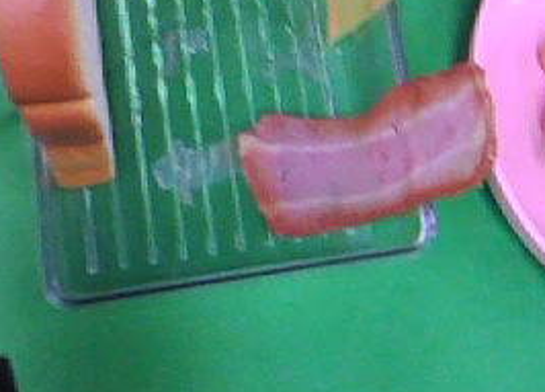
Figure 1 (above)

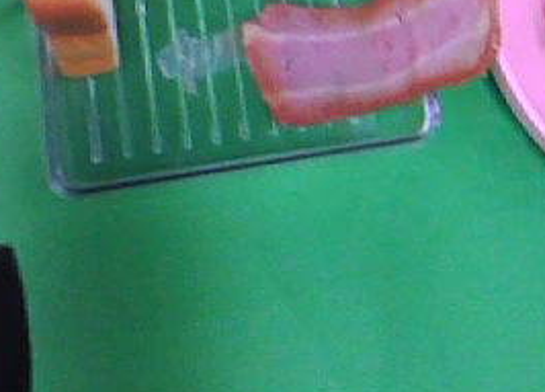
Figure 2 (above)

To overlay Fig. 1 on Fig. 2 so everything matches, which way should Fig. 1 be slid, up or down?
Up
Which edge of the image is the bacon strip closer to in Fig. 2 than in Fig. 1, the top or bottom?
Top
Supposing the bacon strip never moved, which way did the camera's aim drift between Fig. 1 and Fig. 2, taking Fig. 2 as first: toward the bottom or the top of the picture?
The top
